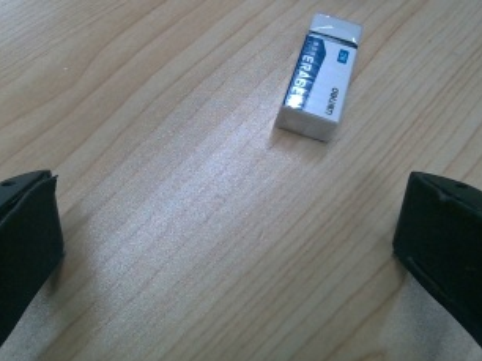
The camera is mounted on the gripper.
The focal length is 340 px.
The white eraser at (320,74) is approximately 1.7 centimetres in width.
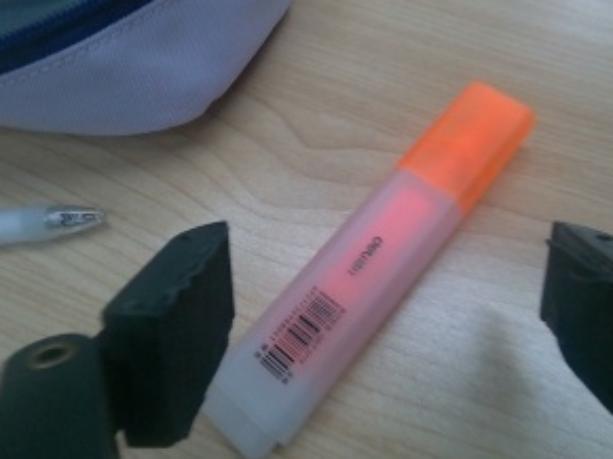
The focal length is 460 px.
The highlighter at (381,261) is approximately 2.4 centimetres in width.
